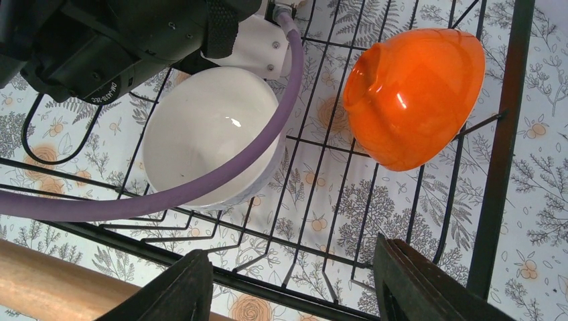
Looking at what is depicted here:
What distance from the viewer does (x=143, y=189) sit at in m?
0.31

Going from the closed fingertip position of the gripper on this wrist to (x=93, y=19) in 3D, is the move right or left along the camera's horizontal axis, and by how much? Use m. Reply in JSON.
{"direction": "left", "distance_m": 0.088}

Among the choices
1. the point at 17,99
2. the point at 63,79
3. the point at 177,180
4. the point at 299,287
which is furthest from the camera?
the point at 17,99

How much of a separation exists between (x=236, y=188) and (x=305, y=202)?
0.09 meters

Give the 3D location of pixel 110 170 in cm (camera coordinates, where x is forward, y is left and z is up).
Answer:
(31.6, 19.3, -0.9)

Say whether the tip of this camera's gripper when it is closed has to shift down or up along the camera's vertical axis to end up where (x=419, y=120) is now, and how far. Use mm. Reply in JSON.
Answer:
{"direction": "up", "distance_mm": 62}

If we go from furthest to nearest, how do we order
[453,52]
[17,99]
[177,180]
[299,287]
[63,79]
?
[17,99], [299,287], [177,180], [453,52], [63,79]

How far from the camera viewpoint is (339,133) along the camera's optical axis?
306 millimetres

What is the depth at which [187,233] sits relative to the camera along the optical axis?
0.29 meters

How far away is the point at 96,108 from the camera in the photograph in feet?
1.10

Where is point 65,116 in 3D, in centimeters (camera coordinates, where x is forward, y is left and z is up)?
(33.6, 25.9, 5.5)

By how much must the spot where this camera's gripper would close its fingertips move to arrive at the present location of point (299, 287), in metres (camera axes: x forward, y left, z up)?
(0.177, -0.011, -0.084)

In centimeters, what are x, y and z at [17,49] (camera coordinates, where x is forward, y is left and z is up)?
(12.8, 12.0, 5.1)

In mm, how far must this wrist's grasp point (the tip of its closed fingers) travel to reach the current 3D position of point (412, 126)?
143

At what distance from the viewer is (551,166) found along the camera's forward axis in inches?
11.11

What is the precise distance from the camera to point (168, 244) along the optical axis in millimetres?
292

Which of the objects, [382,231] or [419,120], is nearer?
[419,120]

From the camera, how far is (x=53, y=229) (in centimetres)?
30.5

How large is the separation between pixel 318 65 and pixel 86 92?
0.770 ft

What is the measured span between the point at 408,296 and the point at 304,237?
0.707 feet

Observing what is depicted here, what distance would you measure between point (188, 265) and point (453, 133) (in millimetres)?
178

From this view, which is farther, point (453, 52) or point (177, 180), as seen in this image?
point (177, 180)

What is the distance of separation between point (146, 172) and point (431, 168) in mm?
266

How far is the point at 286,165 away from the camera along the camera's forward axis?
0.991ft

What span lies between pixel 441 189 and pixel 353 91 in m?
0.14

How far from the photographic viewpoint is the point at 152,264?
288 millimetres

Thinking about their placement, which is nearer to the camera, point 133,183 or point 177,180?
point 177,180
